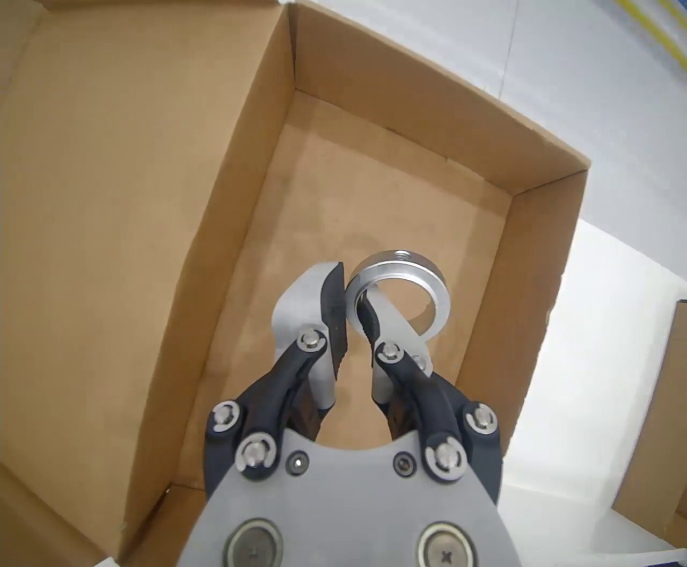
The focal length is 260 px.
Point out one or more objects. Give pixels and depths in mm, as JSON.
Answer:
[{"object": "silver shaft collar", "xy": [438, 302], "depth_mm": 131}]

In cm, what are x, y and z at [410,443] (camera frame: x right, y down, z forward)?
(1.7, 4.0, 6.3)

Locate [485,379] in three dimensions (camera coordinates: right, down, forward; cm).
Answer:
(11.9, 7.9, 20.7)

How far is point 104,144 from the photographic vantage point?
13.3 cm

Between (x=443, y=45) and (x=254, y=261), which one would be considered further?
(x=443, y=45)

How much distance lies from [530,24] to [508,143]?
37.0cm

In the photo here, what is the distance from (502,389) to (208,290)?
22.4 centimetres

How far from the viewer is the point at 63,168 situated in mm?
132

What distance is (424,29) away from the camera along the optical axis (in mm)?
287

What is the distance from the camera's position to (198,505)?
18.3 cm

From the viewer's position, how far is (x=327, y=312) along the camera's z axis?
0.371 ft

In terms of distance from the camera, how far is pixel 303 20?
14.3 cm

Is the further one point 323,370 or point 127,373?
point 127,373

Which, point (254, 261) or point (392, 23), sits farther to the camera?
point (392, 23)

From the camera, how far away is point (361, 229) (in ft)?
0.701

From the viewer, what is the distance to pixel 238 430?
0.225 feet

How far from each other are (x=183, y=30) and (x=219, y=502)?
219 mm

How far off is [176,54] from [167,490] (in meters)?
0.297
